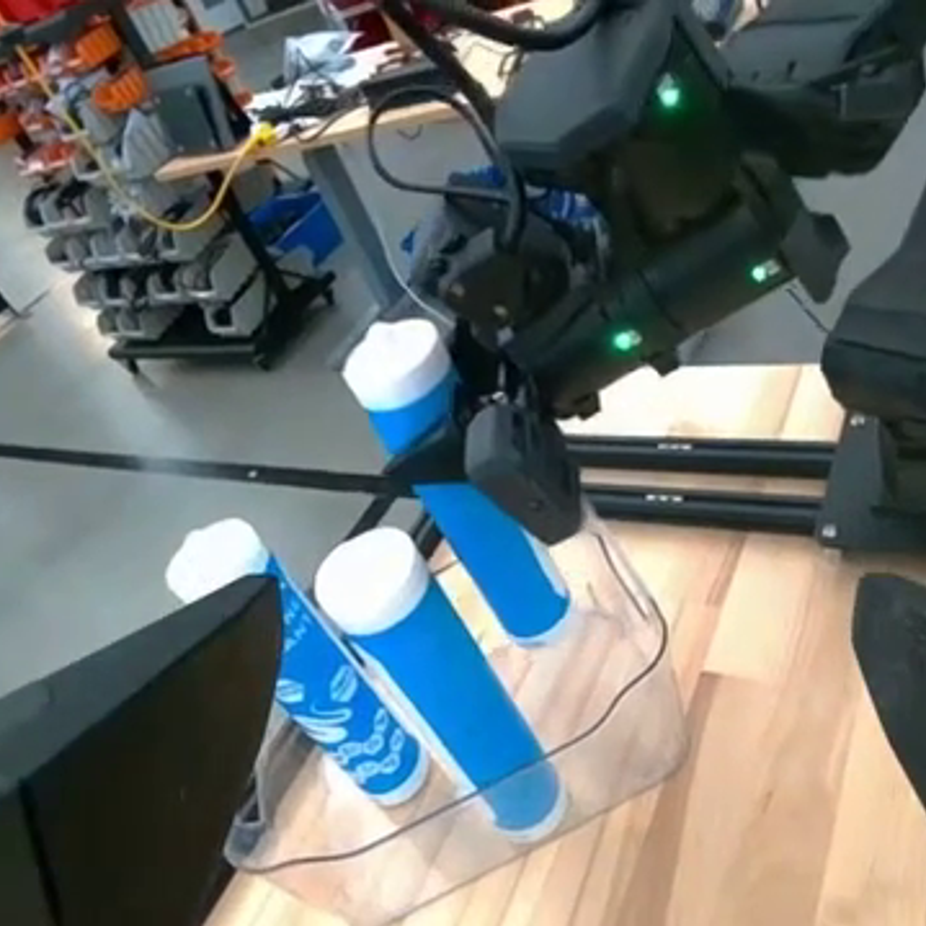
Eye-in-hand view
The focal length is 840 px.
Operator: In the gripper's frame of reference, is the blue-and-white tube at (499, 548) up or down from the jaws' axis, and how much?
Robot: 135 mm down.
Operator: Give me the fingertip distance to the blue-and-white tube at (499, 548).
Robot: 338 mm.
